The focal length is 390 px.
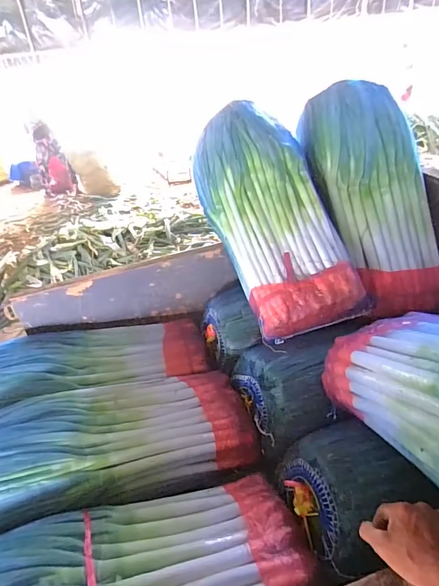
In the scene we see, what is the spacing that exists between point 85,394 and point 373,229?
81.3 centimetres

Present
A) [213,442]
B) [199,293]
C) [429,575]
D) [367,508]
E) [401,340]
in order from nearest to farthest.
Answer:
1. [429,575]
2. [367,508]
3. [401,340]
4. [213,442]
5. [199,293]

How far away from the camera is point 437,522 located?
46.4cm

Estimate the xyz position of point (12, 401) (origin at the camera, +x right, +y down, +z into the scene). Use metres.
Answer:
(-0.490, 0.256, 0.895)

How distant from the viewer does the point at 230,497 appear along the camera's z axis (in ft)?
2.397

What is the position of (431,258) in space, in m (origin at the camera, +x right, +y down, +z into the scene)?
(0.534, -0.084, 1.024)

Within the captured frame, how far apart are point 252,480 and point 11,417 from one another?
53.0 centimetres

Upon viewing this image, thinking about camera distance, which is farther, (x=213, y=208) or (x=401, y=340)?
(x=213, y=208)

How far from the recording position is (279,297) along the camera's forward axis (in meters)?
0.885

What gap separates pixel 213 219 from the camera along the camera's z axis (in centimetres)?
103.2

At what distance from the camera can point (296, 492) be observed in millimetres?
714

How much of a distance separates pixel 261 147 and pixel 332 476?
77.4 centimetres

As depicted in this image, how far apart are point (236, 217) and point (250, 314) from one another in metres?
0.254

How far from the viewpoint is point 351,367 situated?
692mm

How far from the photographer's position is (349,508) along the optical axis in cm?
59.6

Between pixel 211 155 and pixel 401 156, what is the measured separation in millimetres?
492

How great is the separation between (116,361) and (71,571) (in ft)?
1.676

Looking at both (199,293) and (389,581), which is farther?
(199,293)

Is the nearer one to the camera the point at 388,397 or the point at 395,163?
the point at 388,397

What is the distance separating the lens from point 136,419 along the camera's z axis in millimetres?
812

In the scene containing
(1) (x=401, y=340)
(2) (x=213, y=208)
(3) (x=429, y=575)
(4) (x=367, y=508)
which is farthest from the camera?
(2) (x=213, y=208)

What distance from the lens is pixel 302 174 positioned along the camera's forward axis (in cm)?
99.4

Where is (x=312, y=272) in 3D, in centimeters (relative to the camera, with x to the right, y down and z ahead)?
(21.0, -4.3, 90.5)
